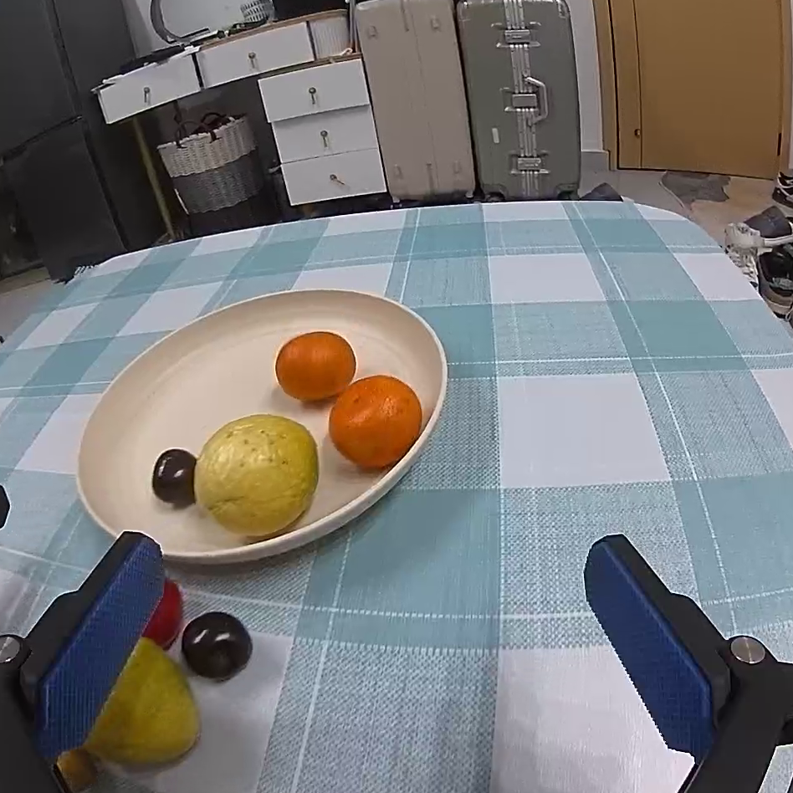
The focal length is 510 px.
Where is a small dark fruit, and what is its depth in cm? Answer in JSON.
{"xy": [217, 645], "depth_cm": 15.5}
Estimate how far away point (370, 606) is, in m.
0.180
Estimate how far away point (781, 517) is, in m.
0.163
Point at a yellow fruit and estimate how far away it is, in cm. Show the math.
Location: (255, 478)
Edge pixels: (197, 462), (315, 486)
Apparent size = √((315 − 197)² + (486 − 462)²) = 120 px
Actual size ≈ 4.6 cm
Distance = focal length × actual size / apparent size = 510 × 4.6 / 120 = 19.6 cm
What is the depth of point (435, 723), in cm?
14.1
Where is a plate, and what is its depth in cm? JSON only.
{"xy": [213, 373], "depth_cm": 30.6}
